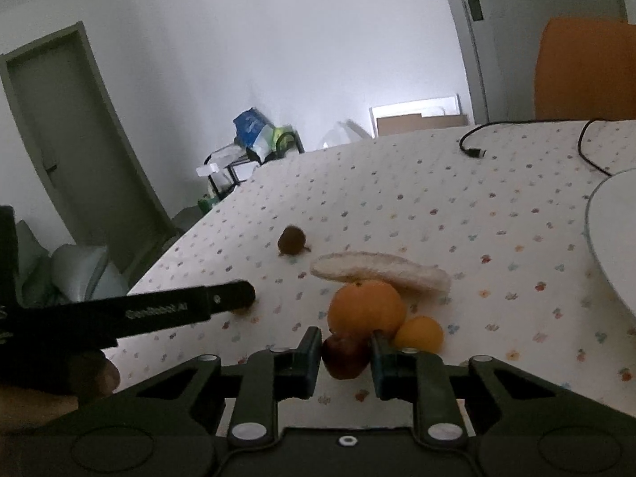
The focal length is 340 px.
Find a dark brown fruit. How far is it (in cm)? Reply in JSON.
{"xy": [290, 241], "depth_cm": 28.4}
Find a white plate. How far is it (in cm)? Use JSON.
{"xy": [625, 229], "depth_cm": 16.2}
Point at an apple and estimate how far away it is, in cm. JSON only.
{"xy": [345, 356], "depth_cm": 12.1}
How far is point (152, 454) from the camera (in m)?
0.044
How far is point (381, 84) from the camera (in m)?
1.495
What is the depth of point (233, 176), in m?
2.146
